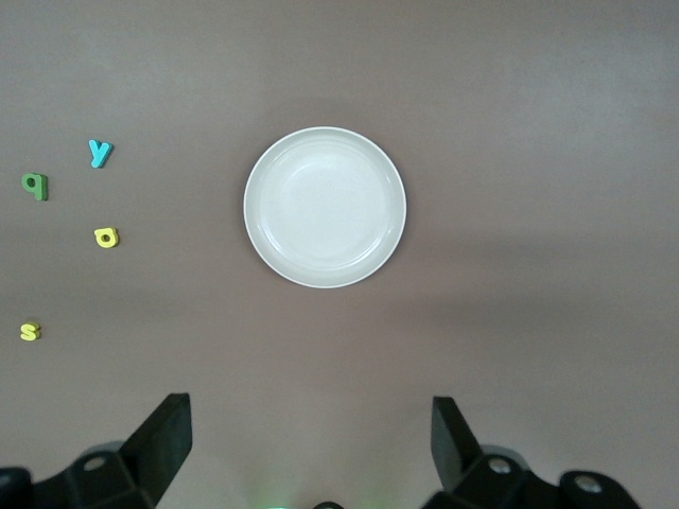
Q: I need the distance between the fingertips and the beige plate located at (325, 207). Use millimetres. Leave out the unit.
A: 377
